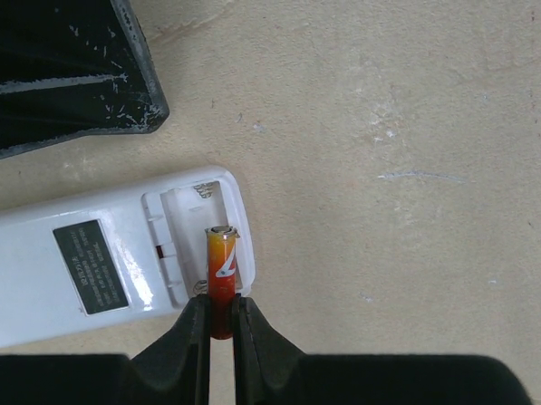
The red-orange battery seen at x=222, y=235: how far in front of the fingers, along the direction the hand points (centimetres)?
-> 0.7 cm.
